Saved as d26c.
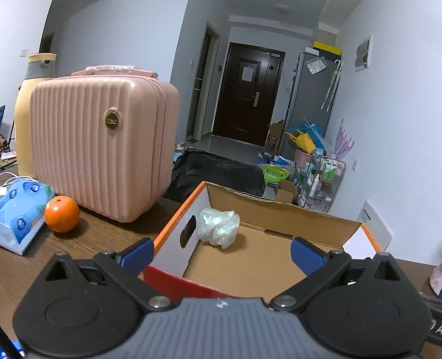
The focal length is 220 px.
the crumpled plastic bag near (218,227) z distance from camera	1 foot
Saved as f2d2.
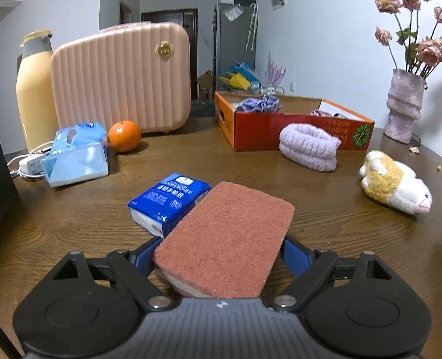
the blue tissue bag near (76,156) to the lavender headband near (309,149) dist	1 foot
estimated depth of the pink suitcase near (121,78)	1 foot
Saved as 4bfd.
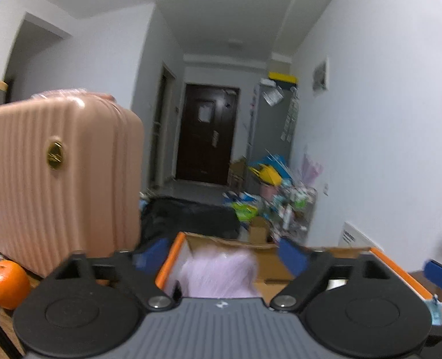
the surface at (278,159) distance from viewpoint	8 feet
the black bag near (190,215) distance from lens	3 feet
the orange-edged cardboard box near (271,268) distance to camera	1 foot
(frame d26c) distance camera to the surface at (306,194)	6 feet
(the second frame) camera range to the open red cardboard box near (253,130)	1 foot
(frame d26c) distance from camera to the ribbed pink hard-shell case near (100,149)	1 foot
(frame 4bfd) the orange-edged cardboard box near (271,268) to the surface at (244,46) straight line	13 feet
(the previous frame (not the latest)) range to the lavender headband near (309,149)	1 foot
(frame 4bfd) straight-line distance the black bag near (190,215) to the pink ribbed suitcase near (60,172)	3 feet
